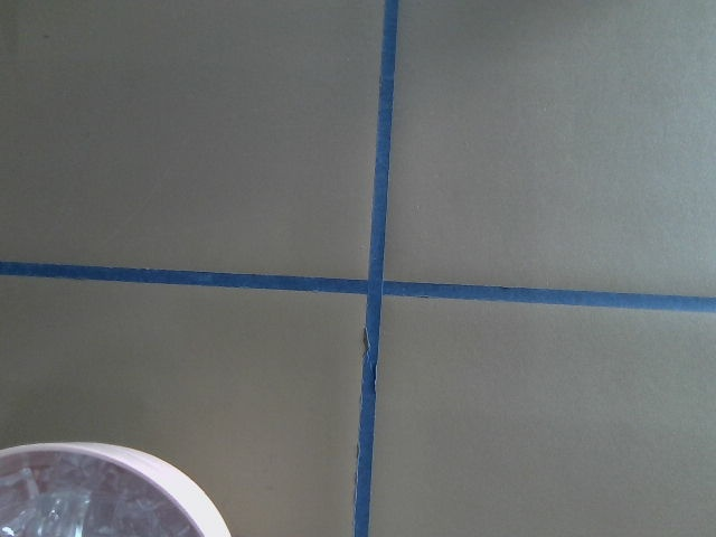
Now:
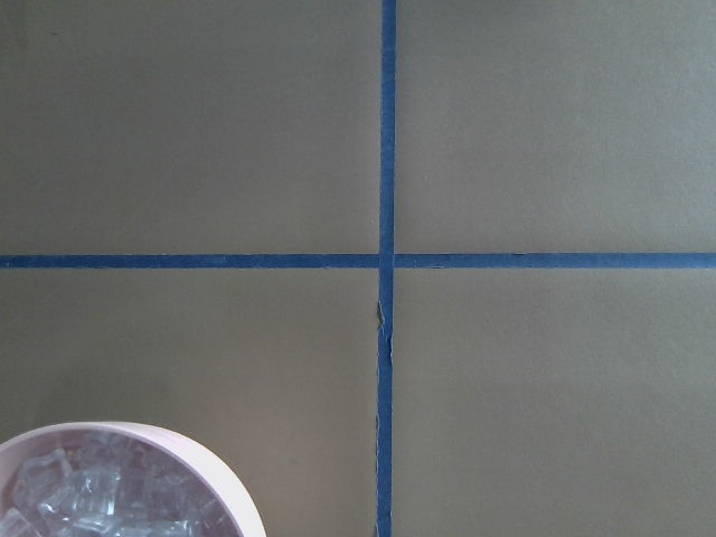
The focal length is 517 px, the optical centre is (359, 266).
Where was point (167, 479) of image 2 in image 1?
[139, 504]
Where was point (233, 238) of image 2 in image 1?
[220, 256]
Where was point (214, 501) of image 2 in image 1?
[188, 529]
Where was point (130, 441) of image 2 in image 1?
[102, 463]
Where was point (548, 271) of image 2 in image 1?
[534, 306]
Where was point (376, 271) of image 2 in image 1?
[364, 297]
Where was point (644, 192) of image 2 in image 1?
[629, 234]
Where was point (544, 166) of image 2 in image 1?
[533, 202]
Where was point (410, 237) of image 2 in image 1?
[399, 265]
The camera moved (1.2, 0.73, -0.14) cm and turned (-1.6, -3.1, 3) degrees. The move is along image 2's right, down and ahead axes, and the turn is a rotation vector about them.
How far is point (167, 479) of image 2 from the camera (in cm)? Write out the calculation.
Same point in image 1: (139, 504)
Lens distortion: small
Without the rotation = (139, 504) rotated by (1.6, 3.1, -3) degrees = (186, 492)
Disparity in x = 186 − 167 = 19 px
Pixels from centre = 186 − 359 = -173 px
Depth = (focal length × move right − pixels from centre × move ahead) ÷ disparity = (517 × 1.2 − (-173) × (-0.14)) ÷ 19 = (620.4 − 24.22) ÷ 19 = 596.18 ÷ 19 = 31.4 cm
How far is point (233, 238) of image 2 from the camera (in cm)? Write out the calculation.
Same point in image 1: (220, 256)
Lens distortion: small
Without the rotation = (220, 256) rotated by (1.6, 3.1, -3) degrees = (249, 248)
Disparity in x = 249 − 233 = 16 px
Pixels from centre = 249 − 359 = -110 px
Depth = (focal length × move right − pixels from centre × move ahead) ÷ disparity = (517 × 1.2 − (-110) × (-0.14)) ÷ 16 = (620.4 − 15.4) ÷ 16 = 605 ÷ 16 = 37.8 cm
